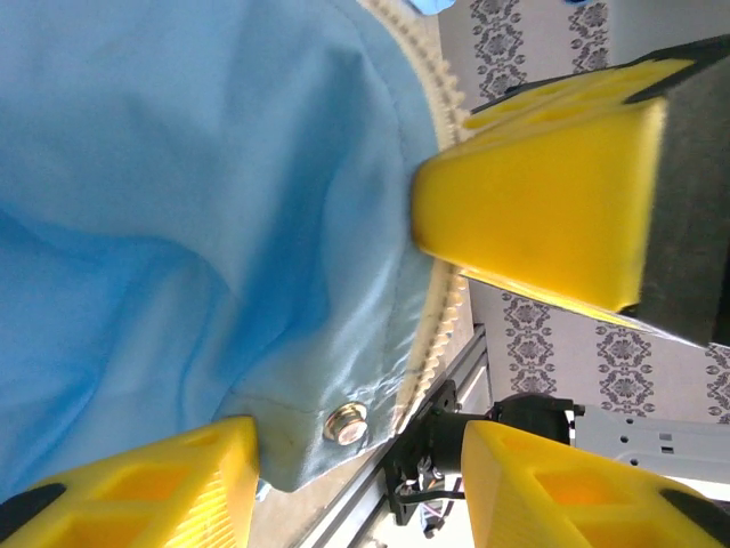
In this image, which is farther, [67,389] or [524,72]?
[524,72]

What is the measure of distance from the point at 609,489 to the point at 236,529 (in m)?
0.063

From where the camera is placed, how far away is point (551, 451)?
0.248ft

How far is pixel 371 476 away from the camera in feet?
1.204

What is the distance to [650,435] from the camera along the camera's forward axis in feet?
1.202

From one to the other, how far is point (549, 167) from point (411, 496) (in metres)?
0.399

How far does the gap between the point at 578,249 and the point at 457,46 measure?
72.5cm

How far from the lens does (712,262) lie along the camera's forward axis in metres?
0.085

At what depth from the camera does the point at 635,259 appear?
7.2 centimetres

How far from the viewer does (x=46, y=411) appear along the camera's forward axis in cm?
15.5

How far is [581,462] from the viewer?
72mm

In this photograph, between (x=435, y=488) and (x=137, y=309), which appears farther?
(x=435, y=488)

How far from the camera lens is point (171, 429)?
0.180 metres

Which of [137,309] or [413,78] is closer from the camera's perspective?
[413,78]

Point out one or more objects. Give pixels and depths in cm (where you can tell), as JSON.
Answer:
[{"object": "jacket", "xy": [171, 171]}, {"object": "round metal snap", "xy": [343, 424], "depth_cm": 9.0}]

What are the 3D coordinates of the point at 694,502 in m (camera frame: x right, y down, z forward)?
(0.047, 0.031, 0.062)

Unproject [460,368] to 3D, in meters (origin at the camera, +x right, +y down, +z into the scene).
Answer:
(0.140, 0.123, 0.612)

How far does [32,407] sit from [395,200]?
0.492 feet
